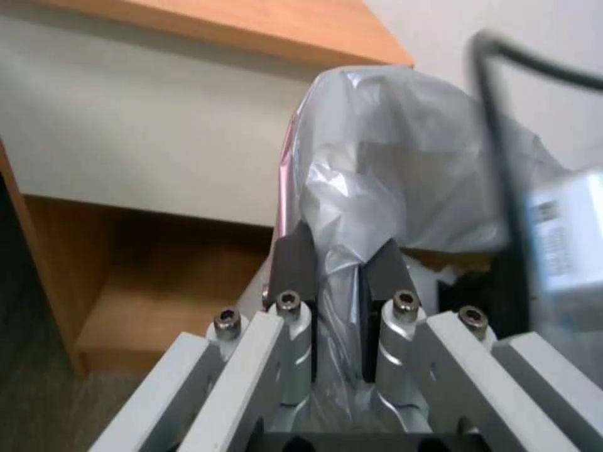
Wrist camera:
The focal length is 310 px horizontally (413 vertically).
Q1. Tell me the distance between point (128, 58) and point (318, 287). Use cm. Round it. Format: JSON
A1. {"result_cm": 23}

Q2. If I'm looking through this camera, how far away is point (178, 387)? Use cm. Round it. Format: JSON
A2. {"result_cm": 7}

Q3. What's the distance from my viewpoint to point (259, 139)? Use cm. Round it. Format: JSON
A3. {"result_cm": 29}

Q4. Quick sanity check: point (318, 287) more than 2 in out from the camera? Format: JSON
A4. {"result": true}

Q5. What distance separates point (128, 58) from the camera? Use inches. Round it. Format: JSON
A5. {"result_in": 10}

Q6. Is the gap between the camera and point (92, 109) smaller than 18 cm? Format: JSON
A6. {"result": false}

